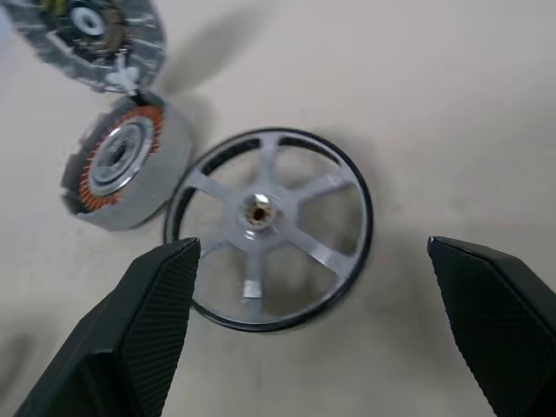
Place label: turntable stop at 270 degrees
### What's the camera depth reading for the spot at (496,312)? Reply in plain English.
The distance between the camera and the spot at (496,312) comes out to 2.8 inches.

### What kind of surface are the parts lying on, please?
A plain, pale, flat surface

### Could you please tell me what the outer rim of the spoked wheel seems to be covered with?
It seems to be covered with black rubber.

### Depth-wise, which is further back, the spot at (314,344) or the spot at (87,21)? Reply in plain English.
Of the pair the spot at (314,344) and the spot at (87,21), the one farther out is the spot at (87,21).

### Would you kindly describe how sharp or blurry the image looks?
Somewhat soft and blurry

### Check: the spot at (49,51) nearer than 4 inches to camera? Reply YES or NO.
NO

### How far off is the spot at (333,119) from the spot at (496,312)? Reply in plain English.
Measured in 3D, the distance from the spot at (496,312) to the spot at (333,119) is 4.5 inches.

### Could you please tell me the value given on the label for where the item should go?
270 degrees

